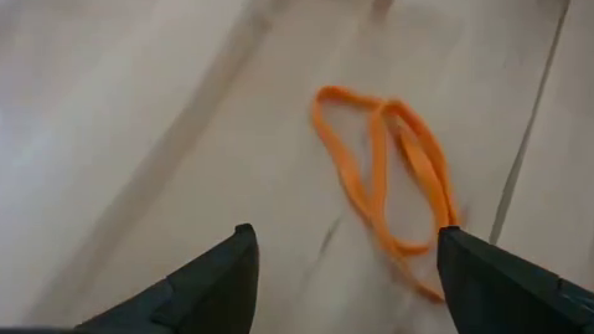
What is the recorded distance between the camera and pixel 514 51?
0.182 meters

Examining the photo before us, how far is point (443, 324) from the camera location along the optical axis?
13.2cm

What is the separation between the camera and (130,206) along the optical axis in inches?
5.81

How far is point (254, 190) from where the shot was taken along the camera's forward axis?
15.1 centimetres

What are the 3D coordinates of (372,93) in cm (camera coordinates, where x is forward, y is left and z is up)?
(17.0, -3.2, 3.1)

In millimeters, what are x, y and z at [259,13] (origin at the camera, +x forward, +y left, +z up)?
(188, 17, 71)

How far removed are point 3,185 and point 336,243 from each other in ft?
0.406

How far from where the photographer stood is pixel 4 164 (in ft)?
0.504

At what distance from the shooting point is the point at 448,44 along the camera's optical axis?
0.599 feet

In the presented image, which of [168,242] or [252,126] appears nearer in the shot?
[168,242]

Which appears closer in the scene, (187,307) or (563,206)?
(187,307)

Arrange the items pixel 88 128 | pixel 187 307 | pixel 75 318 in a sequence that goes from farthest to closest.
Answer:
pixel 88 128 → pixel 75 318 → pixel 187 307

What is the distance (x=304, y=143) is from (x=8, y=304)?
0.115 metres

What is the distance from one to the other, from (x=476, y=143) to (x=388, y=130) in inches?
1.44

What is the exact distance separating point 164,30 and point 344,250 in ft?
0.410

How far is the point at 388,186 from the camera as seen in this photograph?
5.99 inches

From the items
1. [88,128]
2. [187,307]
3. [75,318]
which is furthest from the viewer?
[88,128]

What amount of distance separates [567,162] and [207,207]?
0.144 metres

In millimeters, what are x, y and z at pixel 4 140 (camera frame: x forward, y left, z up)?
(158, 113, 10)

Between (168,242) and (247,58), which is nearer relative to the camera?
(168,242)

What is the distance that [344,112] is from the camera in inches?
6.53

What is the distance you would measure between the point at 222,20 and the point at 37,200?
106 millimetres

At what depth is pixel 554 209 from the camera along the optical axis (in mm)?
149
